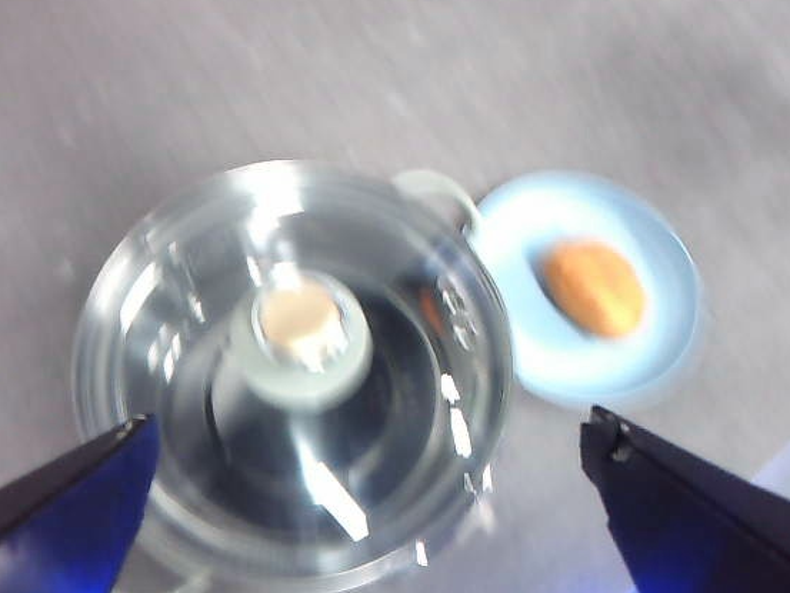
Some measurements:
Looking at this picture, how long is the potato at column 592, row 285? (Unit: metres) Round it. It comes to about 0.09 metres.
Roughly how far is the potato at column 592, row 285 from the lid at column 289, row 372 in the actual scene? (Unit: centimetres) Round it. It's about 28 centimetres.
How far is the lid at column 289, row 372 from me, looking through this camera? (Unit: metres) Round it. I'd estimate 0.32 metres.
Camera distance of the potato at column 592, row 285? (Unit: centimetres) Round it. Looks like 50 centimetres.
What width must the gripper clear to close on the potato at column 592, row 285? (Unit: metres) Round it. It's about 0.06 metres across.
